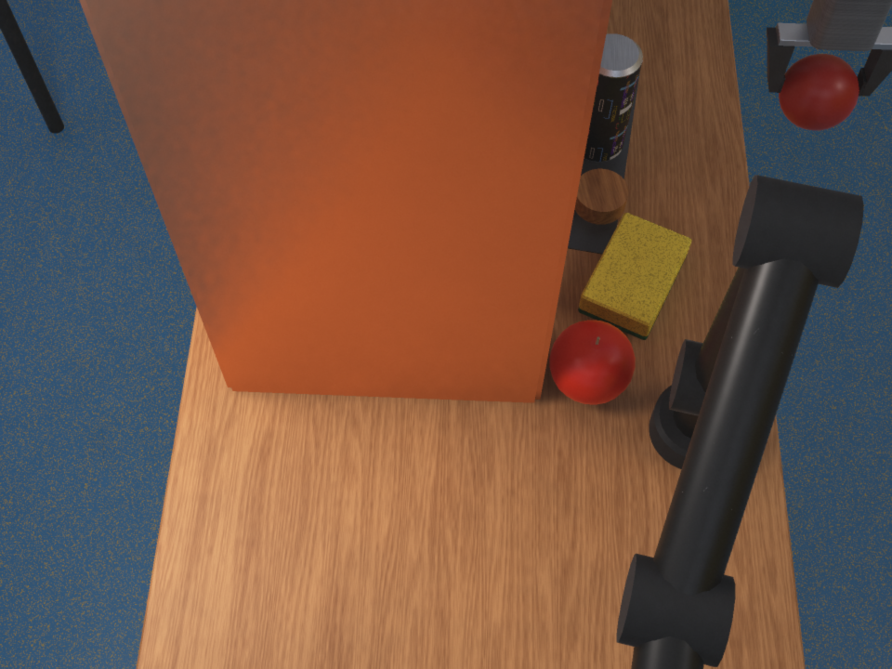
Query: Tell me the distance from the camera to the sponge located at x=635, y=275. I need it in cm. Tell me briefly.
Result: Approximately 103.4 centimetres.
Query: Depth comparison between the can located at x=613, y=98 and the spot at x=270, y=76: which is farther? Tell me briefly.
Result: Probably the can located at x=613, y=98.
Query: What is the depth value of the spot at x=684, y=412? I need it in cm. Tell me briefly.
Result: That's 89.9 centimetres.
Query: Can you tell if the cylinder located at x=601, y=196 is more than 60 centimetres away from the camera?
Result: yes
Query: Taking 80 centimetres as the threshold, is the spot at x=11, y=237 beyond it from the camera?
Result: yes
